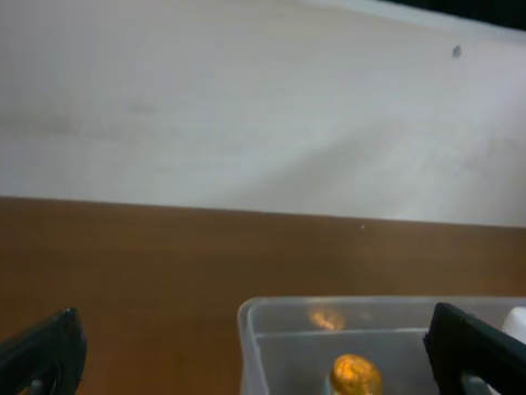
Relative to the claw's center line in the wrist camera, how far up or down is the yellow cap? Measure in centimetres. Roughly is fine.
Down: 17 centimeters.
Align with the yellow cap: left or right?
Right.
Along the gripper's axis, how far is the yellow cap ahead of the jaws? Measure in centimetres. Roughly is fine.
12 centimeters.
